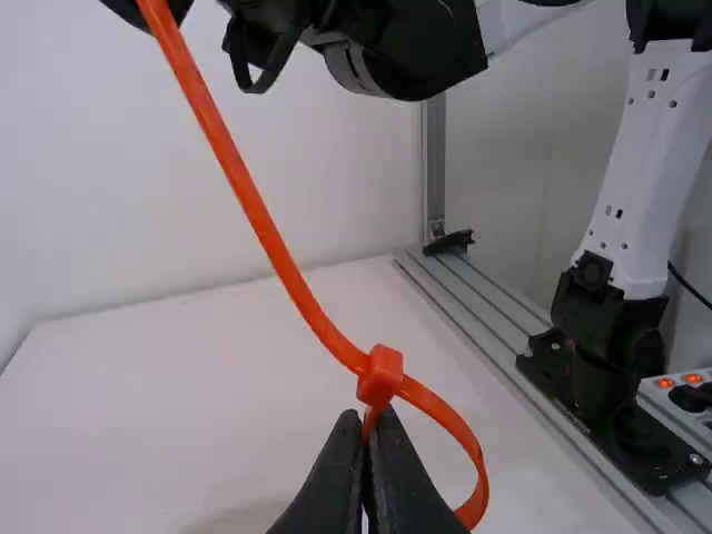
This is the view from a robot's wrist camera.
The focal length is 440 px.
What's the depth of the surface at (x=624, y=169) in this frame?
I'd estimate 35.0 cm.

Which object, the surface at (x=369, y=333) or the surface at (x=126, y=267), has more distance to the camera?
My answer is the surface at (x=126, y=267).

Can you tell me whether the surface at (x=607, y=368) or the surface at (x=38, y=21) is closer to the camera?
The surface at (x=607, y=368) is closer.

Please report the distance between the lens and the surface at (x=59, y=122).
67.7 cm, roughly.

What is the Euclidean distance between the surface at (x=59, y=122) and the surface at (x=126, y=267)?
Looks like 26.3 cm.

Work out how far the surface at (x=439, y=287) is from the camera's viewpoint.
I'd estimate 75.2 cm.

